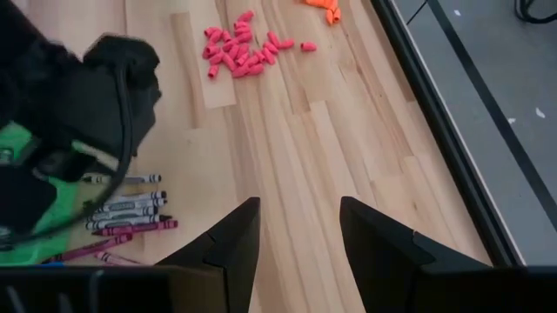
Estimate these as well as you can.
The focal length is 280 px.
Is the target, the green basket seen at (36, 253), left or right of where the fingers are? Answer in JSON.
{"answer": "left"}

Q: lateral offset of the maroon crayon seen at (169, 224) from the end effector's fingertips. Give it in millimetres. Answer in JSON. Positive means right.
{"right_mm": -131}

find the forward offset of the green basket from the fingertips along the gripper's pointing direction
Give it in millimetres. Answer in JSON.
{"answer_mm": 109}

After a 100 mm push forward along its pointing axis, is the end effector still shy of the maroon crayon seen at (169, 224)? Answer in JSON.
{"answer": true}

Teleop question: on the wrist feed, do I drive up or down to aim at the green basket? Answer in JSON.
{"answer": "down"}

